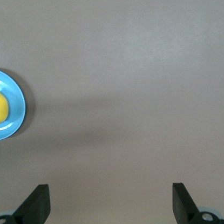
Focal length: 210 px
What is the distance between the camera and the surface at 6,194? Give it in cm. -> Estimated at 64.9 cm.
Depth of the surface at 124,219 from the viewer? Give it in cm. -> The camera is 65.1 cm from the surface at 124,219.
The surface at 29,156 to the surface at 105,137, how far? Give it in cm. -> Around 23.1 cm.
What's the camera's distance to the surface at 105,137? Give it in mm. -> It's about 600 mm away.
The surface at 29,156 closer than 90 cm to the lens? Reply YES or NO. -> YES
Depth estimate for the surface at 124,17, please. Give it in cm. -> 53.4 cm.
